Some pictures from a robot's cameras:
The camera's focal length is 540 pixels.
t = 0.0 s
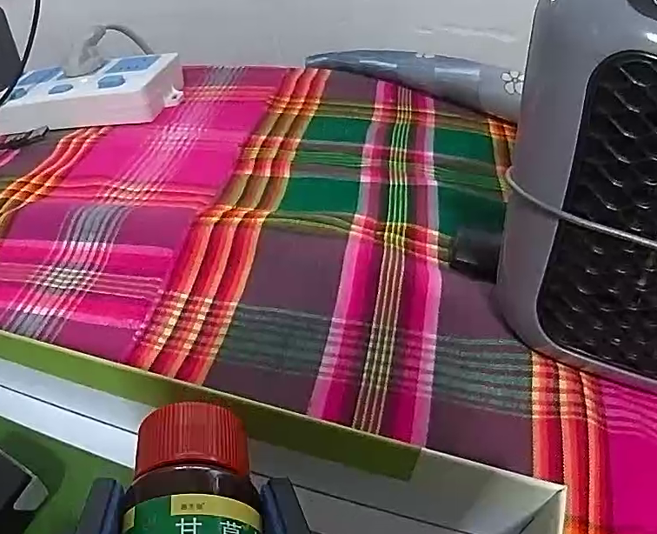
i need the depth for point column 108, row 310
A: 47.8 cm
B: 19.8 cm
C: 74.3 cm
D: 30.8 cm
B: 19.8 cm
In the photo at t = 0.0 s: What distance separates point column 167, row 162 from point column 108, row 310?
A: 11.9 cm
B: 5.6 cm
A: 11.9 cm
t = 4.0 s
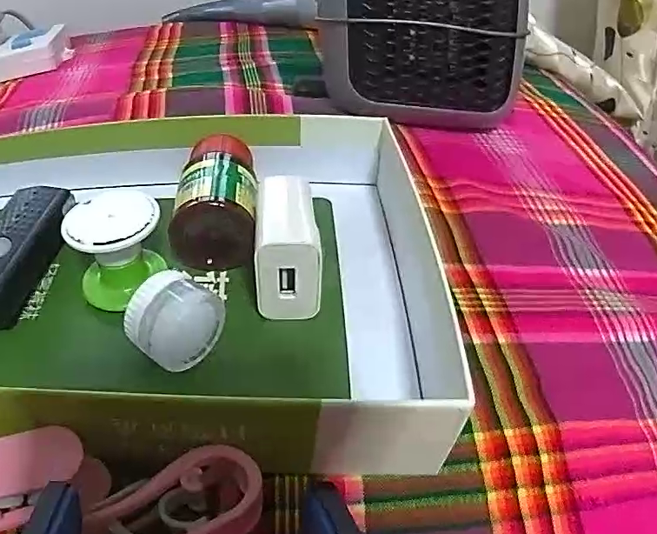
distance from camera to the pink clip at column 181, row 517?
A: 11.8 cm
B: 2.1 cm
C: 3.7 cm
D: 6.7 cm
A: 11.8 cm
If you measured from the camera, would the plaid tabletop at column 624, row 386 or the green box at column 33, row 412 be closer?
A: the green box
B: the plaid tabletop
A: the green box
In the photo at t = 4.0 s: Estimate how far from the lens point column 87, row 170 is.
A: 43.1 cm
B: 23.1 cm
B: 23.1 cm
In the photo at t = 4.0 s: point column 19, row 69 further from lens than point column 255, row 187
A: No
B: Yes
B: Yes
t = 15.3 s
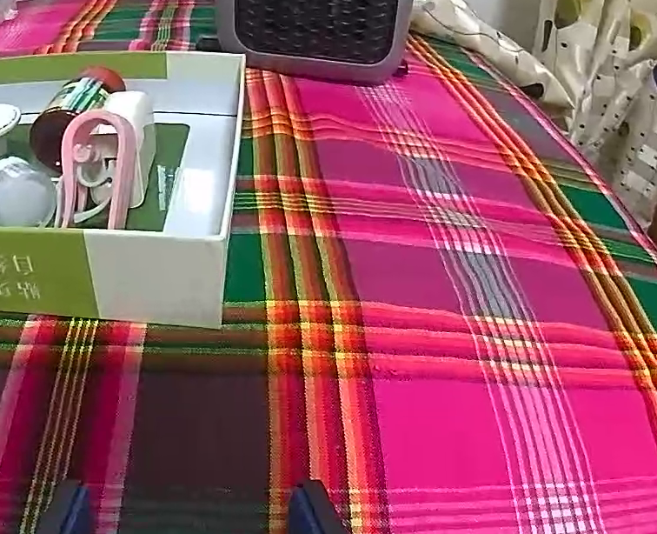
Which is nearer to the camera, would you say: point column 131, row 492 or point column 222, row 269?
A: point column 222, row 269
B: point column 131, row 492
B: point column 131, row 492
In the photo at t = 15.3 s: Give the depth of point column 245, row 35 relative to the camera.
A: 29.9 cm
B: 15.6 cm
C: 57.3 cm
A: 29.9 cm
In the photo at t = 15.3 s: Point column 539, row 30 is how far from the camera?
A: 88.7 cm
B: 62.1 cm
B: 62.1 cm
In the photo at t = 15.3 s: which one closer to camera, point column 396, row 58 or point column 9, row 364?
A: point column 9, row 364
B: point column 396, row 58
A: point column 9, row 364
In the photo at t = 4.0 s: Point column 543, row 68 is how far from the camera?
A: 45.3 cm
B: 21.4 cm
A: 45.3 cm
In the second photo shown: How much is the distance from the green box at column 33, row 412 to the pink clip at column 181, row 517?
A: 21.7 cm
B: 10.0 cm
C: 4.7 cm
C: 4.7 cm
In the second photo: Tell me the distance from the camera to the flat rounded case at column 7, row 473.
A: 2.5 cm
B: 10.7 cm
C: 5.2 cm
B: 10.7 cm
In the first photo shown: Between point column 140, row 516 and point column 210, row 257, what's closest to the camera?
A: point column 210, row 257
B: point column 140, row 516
B: point column 140, row 516
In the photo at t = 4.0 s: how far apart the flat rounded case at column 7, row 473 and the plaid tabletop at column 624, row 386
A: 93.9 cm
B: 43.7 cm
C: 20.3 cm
C: 20.3 cm
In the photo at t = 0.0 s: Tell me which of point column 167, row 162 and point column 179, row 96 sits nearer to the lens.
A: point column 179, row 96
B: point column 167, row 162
B: point column 167, row 162
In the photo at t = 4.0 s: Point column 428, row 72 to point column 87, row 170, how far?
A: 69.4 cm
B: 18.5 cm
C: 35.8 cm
B: 18.5 cm
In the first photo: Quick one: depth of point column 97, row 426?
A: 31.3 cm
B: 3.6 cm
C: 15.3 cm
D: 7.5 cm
C: 15.3 cm
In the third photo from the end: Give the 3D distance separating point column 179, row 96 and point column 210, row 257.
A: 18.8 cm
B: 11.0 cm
A: 18.8 cm
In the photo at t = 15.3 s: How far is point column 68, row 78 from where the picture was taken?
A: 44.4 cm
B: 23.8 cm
B: 23.8 cm
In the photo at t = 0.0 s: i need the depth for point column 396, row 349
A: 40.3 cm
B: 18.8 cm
B: 18.8 cm
